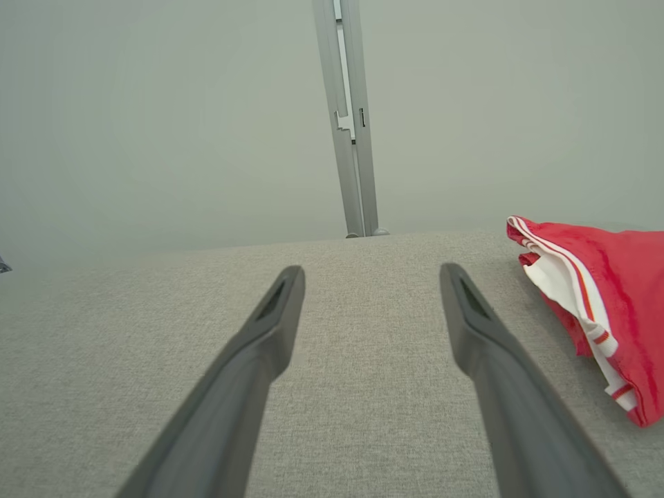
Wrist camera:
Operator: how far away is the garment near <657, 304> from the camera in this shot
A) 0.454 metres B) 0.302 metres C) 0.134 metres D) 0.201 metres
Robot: D
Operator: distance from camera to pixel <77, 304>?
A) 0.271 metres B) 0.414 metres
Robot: B
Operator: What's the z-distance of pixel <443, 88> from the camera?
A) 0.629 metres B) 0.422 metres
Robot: A
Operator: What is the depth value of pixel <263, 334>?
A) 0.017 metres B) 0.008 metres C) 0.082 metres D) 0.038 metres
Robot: C
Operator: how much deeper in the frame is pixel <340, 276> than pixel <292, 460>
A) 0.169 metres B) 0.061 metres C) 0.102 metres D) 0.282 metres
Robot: A
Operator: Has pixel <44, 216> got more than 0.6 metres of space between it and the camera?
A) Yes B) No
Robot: A
